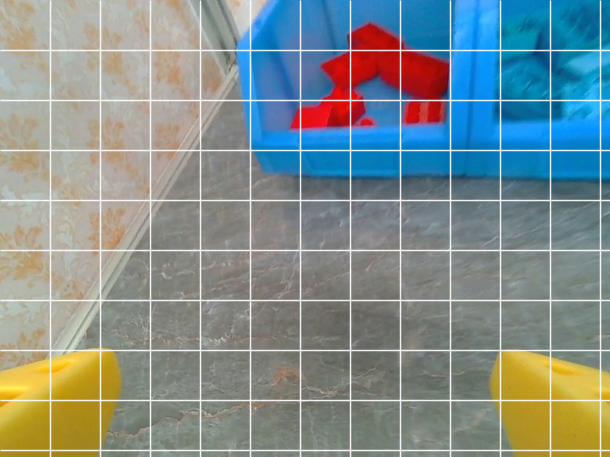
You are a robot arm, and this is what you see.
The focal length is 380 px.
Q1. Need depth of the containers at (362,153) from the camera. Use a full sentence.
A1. The containers at (362,153) have a depth from the camera of 0.261 meters.

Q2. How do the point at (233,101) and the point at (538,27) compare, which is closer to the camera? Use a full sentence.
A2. Of the two, the point at (233,101) and the point at (538,27), the one nearest the camera is the point at (538,27).

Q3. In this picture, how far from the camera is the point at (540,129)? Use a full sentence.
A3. The point at (540,129) has a depth from the camera of 0.214 meters.

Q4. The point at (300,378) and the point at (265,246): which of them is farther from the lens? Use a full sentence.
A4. Of the point at (300,378) and the point at (265,246), the more remote from the camera is the point at (265,246).

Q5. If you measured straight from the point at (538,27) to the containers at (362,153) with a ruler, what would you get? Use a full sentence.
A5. The direct distance between the point at (538,27) and the containers at (362,153) works out to 0.214 meters.

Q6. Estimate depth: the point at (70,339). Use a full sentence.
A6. Relative to the camera, the point at (70,339) sits at a depth of 0.306 meters.

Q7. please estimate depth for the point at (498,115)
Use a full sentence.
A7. Seen from the camera, the point at (498,115) lies at a depth of 0.298 meters.

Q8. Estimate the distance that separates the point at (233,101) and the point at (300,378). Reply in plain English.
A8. Straight-line distance, the point at (233,101) to the point at (300,378): 0.328 meters.

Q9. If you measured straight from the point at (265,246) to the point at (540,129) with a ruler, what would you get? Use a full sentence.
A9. The point at (265,246) and the point at (540,129) sit about 0.197 meters from each other.

